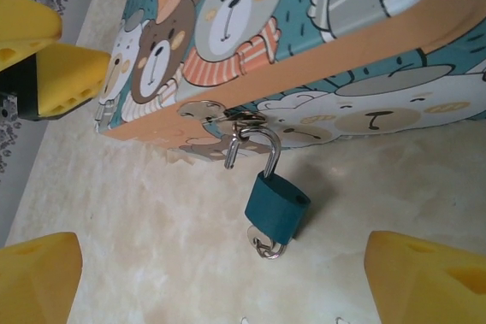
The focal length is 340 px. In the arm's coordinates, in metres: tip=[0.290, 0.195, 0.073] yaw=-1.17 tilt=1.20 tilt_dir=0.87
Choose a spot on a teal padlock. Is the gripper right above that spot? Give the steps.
Teal padlock: pixel (277, 206)
Spot straight below the gripper: (347, 267)
Error right in the picture ≈ -0.015 m
Error up in the picture ≈ 0.024 m
Picture right, in the arm's axes = (cos(yaw), sin(yaw)) = (cos(-1.17), sin(-1.17)) = (0.390, -0.921)
Picture up, in the arm's axes = (-sin(yaw), cos(yaw)) = (0.921, 0.390)
Move = error right × picture right + error up × picture up = -0.015 × (0.390, -0.921) + 0.024 × (0.921, 0.390) = (0.016, 0.023) m
Goal = tip + move = (0.290, 0.195) + (0.016, 0.023) = (0.306, 0.218) m
Length of the move = √(0.016² + 0.023²) = 0.028 m
Lined up (within 0.02 m)? 0.028 ≥ 0.02, so no
